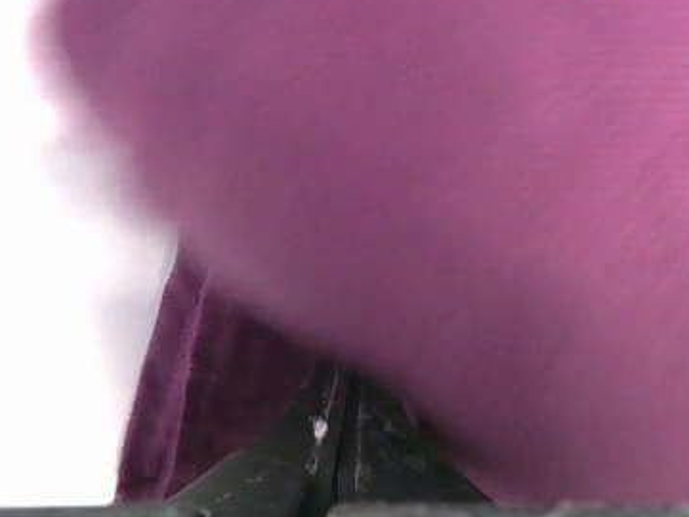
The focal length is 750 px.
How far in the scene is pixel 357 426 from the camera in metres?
0.103

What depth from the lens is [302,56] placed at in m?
0.134

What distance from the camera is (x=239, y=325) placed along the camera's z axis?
0.492 ft

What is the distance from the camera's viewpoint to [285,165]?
0.453ft

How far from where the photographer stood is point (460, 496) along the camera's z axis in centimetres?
7.9

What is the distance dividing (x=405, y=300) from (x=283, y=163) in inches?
1.36

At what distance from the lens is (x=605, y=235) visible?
0.140 metres

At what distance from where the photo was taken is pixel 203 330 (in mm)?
147

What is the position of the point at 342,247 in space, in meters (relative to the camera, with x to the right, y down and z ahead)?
(0.000, -0.002, 0.141)

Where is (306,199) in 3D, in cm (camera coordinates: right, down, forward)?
(-0.7, -1.1, 13.9)

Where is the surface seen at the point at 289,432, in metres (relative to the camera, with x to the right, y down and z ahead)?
(-0.007, 0.024, 0.101)

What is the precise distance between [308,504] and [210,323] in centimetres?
7.5

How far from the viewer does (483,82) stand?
0.136 metres

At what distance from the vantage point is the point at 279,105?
13.6 cm
